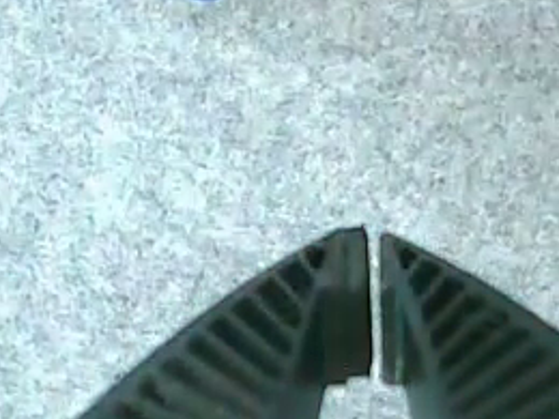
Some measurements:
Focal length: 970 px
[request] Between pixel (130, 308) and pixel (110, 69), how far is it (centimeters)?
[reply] 6.3
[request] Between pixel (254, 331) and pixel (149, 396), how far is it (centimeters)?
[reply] 1.5
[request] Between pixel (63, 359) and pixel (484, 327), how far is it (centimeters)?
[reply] 18.3
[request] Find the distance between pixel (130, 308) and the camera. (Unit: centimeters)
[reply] 26.4
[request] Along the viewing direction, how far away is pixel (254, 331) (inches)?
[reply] 4.4
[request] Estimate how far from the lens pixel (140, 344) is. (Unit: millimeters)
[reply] 267
